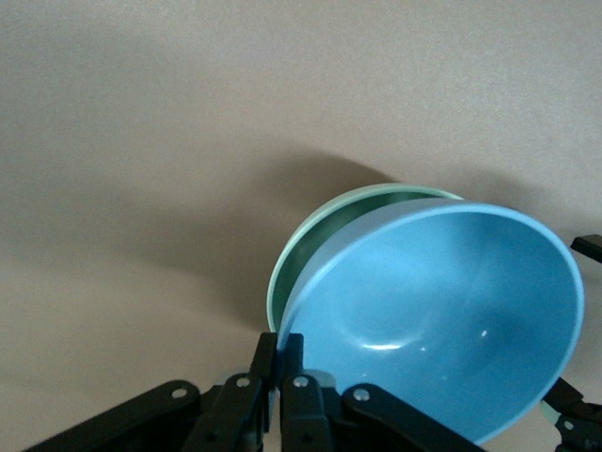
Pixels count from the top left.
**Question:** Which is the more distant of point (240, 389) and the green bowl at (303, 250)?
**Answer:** The green bowl at (303, 250)

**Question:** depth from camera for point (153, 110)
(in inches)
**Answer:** 8.1 inches

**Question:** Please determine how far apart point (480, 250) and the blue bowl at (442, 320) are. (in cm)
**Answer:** 4.8 centimeters

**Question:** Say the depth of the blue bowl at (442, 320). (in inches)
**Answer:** 8.0 inches

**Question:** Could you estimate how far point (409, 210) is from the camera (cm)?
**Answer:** 14.0 centimeters

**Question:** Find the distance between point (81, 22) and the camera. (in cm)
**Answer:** 18.8 centimeters

